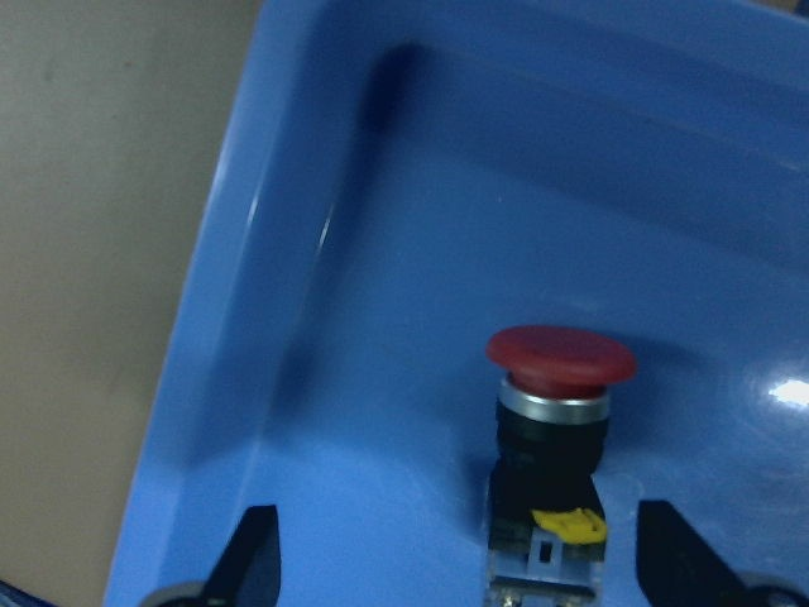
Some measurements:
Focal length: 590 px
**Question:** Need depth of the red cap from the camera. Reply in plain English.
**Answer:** It's roughly 0.143 m from the lens.

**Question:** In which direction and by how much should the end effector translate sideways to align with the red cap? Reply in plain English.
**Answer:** Should be 0.023 m right.

